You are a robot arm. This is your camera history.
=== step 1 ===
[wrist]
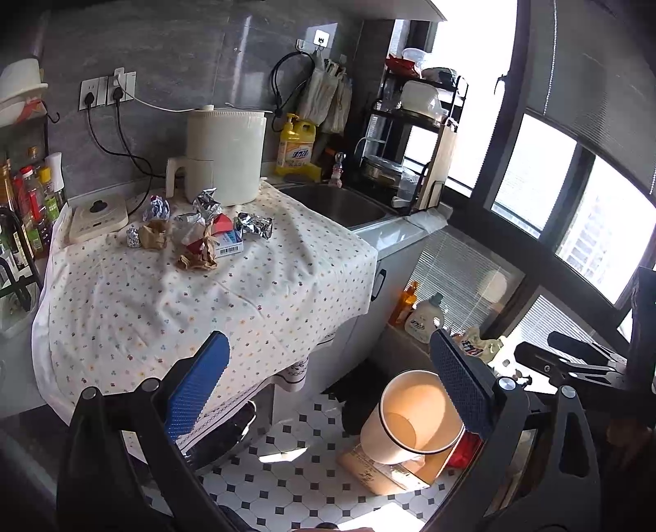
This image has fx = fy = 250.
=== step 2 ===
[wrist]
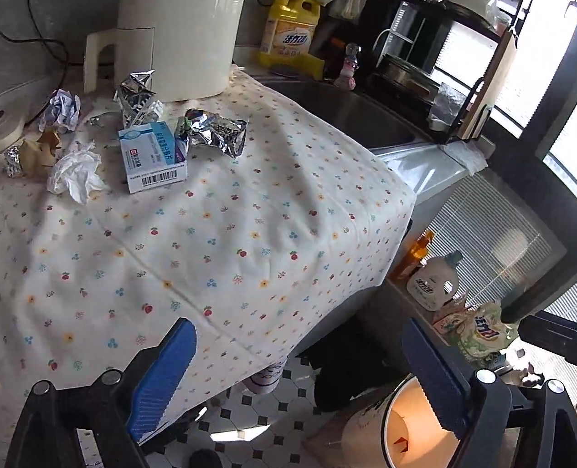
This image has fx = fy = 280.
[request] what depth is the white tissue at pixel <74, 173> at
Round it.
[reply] 21 cm.
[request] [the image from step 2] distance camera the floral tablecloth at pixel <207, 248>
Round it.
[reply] 22 cm.
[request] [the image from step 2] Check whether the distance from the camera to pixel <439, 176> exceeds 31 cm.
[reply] Yes.
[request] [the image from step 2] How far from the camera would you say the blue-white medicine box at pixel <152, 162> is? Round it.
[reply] 25 cm.
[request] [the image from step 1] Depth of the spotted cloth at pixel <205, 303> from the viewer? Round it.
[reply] 34 cm.
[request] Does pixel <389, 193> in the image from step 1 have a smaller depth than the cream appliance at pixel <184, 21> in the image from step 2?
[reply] No.
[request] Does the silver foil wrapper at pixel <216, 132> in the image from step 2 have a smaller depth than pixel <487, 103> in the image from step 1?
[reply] Yes.
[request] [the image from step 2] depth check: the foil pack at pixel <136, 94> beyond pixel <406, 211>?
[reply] No.
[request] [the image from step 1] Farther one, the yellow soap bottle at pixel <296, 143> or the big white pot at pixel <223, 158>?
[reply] The yellow soap bottle.
